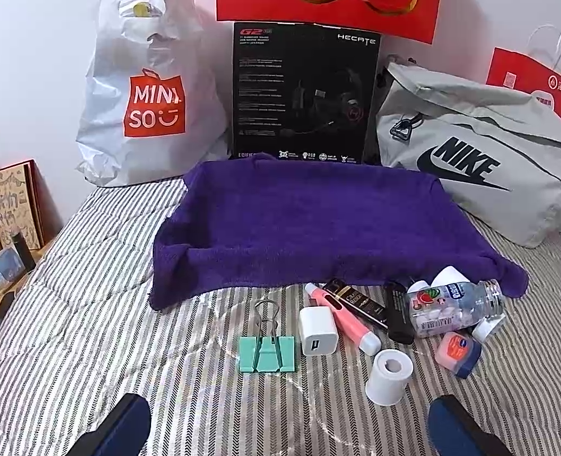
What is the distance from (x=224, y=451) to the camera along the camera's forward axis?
17.4cm

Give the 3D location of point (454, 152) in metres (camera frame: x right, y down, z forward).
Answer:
(0.245, -0.121, 0.428)

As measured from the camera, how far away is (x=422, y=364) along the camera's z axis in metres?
0.236

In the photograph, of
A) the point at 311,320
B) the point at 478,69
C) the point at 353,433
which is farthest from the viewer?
the point at 478,69

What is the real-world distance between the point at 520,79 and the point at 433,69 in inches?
6.26

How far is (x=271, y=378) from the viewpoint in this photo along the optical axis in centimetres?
22.6

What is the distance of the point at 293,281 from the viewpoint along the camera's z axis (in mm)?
303

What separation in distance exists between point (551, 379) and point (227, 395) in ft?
0.971

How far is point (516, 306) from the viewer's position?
292 mm

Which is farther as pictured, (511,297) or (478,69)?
(478,69)

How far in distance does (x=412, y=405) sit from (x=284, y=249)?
0.550ft

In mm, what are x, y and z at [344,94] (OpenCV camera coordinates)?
(93, -207, 474)

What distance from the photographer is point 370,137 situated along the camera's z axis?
557mm

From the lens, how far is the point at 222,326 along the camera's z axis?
266 mm

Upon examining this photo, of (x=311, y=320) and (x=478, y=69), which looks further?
(x=478, y=69)

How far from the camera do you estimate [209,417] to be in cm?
19.4

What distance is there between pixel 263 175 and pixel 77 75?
45.7cm

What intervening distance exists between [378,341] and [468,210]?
0.313 metres

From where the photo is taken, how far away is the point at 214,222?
385mm

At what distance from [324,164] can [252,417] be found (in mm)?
351

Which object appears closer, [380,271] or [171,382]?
[171,382]

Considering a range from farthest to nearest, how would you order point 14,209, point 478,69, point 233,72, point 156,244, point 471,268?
point 14,209, point 478,69, point 233,72, point 471,268, point 156,244

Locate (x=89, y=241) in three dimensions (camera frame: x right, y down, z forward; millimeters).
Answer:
(-238, 5, 368)
